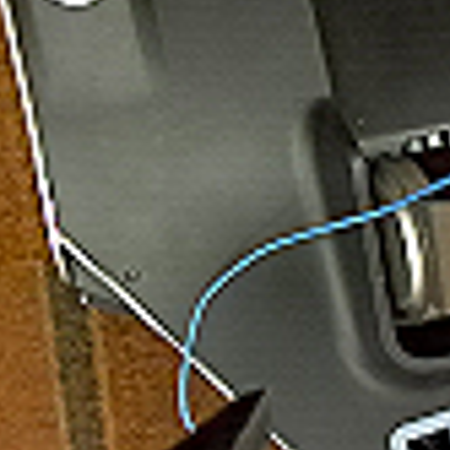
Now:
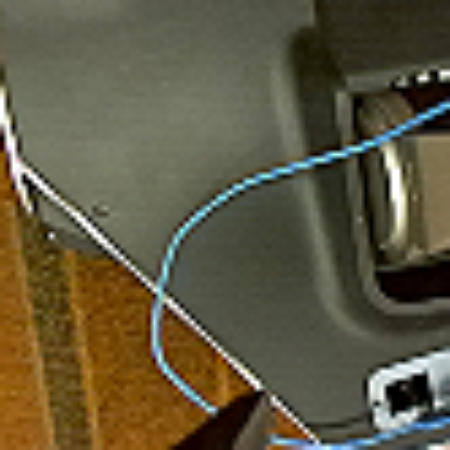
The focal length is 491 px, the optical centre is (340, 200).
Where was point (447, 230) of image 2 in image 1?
out of view
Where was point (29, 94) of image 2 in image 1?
[69, 172]
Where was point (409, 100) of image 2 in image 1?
[420, 165]
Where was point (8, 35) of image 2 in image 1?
[51, 117]
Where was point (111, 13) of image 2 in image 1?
[143, 94]
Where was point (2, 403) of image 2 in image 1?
out of view
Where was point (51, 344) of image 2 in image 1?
[76, 398]
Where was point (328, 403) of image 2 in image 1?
out of view
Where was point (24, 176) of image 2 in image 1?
[62, 246]
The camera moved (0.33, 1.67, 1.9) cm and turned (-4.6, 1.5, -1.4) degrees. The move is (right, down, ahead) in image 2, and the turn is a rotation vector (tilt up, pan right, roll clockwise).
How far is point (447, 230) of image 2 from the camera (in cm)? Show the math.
Match in image 1: out of view, so can't triangulate
Depth ≈ 27.6 cm
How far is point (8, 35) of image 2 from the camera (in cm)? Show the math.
Match in image 1: (51, 117)
Lens distortion: small
With the camera's turn undone = (51, 117) rotated by (4.6, -1.5, 1.4) degrees = (31, 67)
Shift in y = 67 - 35 = 32 px
Pixels from centre = 67 - 200 = -133 px
Depth = (focal length × move down - pixels from centre × move ahead) / shift = (491 × 1.67 - (-133) × 1.9) / 32 = (819.97 - (-252.7)) / 32 = 1072.67 / 32 = 33.5 cm
